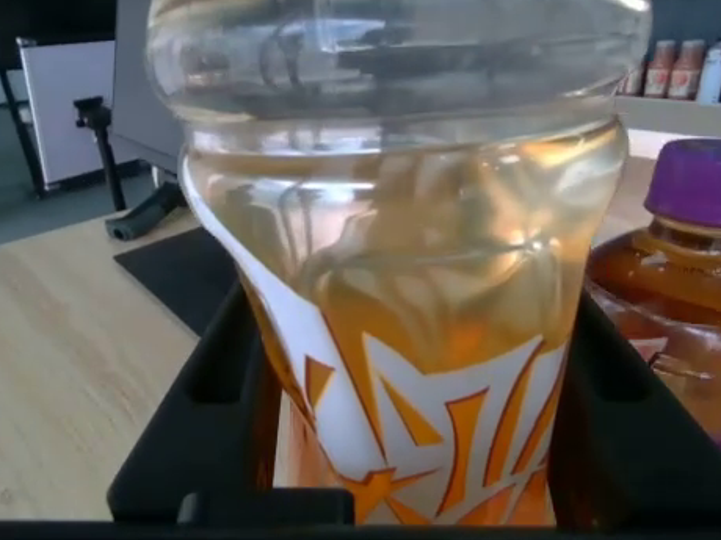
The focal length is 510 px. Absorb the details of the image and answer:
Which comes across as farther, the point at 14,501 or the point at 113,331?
the point at 113,331

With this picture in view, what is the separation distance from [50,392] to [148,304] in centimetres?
12.7

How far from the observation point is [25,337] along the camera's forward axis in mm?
465

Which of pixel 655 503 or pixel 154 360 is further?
pixel 154 360

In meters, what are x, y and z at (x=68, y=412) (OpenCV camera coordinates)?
(-0.214, 0.105, 0.376)

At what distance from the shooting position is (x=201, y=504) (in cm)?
6.1

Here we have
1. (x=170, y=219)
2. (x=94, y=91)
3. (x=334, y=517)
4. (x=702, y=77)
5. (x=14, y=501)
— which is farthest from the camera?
(x=702, y=77)

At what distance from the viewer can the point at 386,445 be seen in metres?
0.079

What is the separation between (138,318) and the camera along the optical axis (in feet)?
1.581

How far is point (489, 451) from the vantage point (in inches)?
3.16

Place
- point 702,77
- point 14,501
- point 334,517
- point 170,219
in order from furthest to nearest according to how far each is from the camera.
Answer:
1. point 702,77
2. point 170,219
3. point 14,501
4. point 334,517

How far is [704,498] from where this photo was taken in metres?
0.062

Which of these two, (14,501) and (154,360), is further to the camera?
(154,360)

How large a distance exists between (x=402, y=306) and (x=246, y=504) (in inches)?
1.22

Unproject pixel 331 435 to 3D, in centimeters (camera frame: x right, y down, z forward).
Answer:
(-0.5, 2.6, 8.1)

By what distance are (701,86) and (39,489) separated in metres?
1.774

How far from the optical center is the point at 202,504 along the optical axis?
0.061 metres

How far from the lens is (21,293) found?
1.775 ft

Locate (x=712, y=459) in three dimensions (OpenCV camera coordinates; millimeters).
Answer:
(47, 25, 67)

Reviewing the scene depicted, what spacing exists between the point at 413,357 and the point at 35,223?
3246 mm

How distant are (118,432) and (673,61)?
1749mm

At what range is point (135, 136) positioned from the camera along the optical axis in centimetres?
58.8
